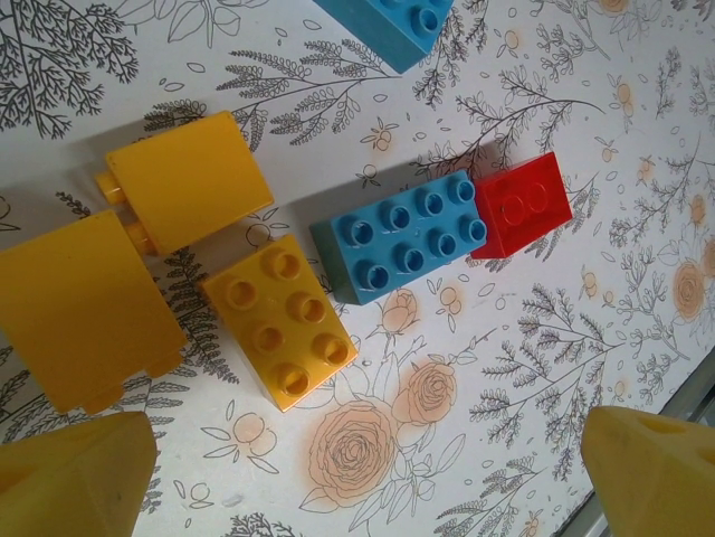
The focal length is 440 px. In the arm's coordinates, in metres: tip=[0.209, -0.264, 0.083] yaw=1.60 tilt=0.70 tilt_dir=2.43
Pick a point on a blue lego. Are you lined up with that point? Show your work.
Blue lego: at (383, 245)
Spot straight below the gripper: (293, 387)
Error right in the picture: about 0.033 m
Error up in the picture: about 0.046 m
Picture right, in the arm's axes = (cos(yaw), sin(yaw)) = (cos(1.60), sin(1.60)) = (-0.029, 1.000)
Picture up, in the arm's axes = (-sin(yaw), cos(yaw)) = (-1.000, -0.029)
Move = error right * picture right + error up * picture up = 0.033 * (-0.029, 1.000) + 0.046 * (-1.000, -0.029) = (-0.047, 0.032) m
Target = tip + move = (0.209, -0.264) + (-0.047, 0.032) = (0.162, -0.232) m
Distance to move = sqrt((-0.047)^2 + 0.032^2) = 0.057 m
Lined up (within 0.02 m)? 0.057 >= 0.02, so no
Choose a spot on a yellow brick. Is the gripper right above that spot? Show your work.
Yellow brick: at (190, 179)
Spot straight below the gripper: (293, 387)
Error right in the picture: about -0.030 m
Error up in the picture: about 0.063 m
Picture right, in the arm's axes = (cos(yaw), sin(yaw)) = (cos(1.60), sin(1.60)) = (-0.029, 1.000)
Picture up, in the arm's axes = (-sin(yaw), cos(yaw)) = (-1.000, -0.029)
Move = error right * picture right + error up * picture up = -0.030 * (-0.029, 1.000) + 0.063 * (-1.000, -0.029) = (-0.062, -0.032) m
Target = tip + move = (0.209, -0.264) + (-0.062, -0.032) = (0.147, -0.296) m
Distance to move = sqrt((-0.062)^2 + (-0.032)^2) = 0.070 m
Lined up (within 0.02 m)? 0.070 >= 0.02, so no
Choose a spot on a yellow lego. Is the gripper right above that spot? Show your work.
Yellow lego: at (269, 299)
Spot straight below the gripper: (293, 387)
Error right in the picture: about -0.007 m
Error up in the picture: about 0.028 m
Picture right, in the arm's axes = (cos(yaw), sin(yaw)) = (cos(1.60), sin(1.60)) = (-0.029, 1.000)
Picture up, in the arm's axes = (-sin(yaw), cos(yaw)) = (-1.000, -0.029)
Move = error right * picture right + error up * picture up = -0.007 * (-0.029, 1.000) + 0.028 * (-1.000, -0.029) = (-0.028, -0.008) m
Target = tip + move = (0.209, -0.264) + (-0.028, -0.008) = (0.181, -0.272) m
Distance to move = sqrt((-0.028)^2 + (-0.008)^2) = 0.029 m
Lined up (within 0.02 m)? 0.029 >= 0.02, so no
